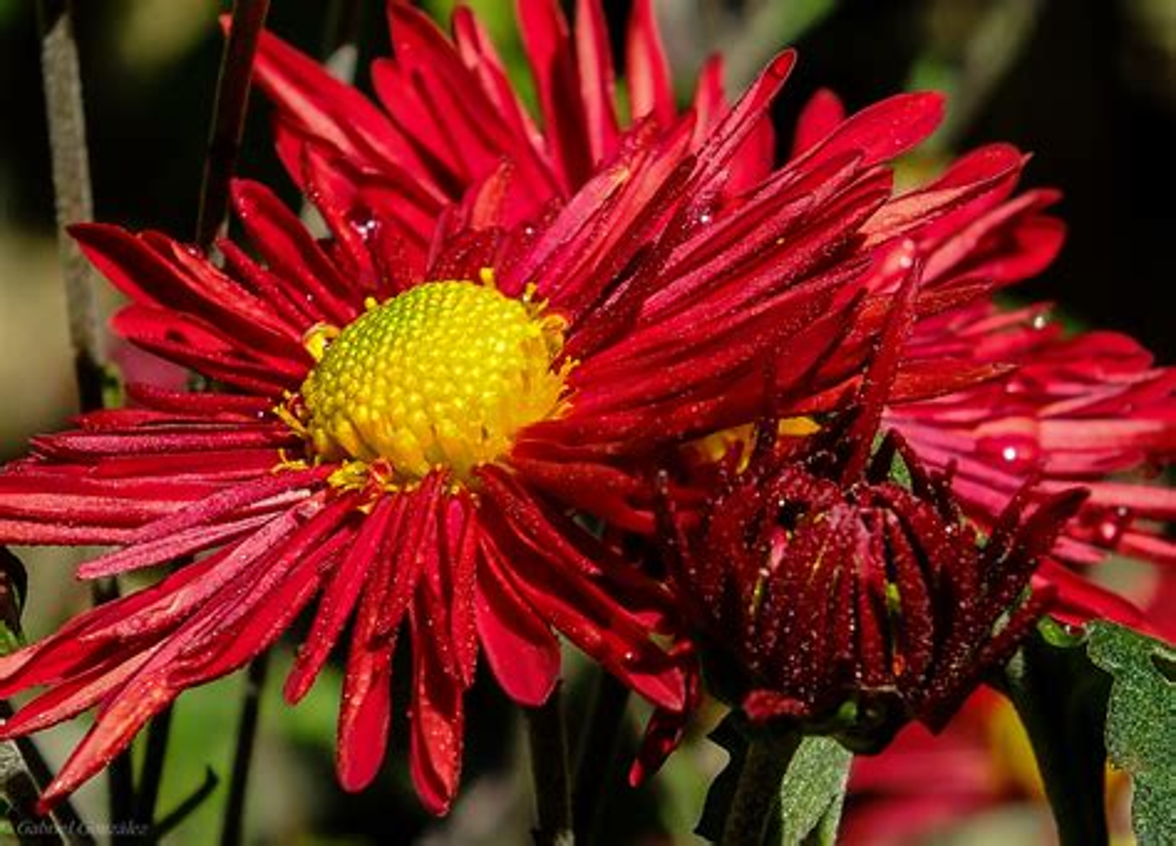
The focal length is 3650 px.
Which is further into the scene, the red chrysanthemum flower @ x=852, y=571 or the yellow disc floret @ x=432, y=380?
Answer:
The yellow disc floret is further.
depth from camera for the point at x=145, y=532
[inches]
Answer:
Its depth is about 8.1 inches.
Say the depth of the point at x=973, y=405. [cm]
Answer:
Estimated at 22.0 centimeters.
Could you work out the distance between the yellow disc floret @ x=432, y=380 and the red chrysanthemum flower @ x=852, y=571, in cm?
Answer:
Best guess: 3.9 centimeters.
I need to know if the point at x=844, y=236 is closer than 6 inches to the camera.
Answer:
Nope
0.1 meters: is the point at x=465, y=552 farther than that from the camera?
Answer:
Yep
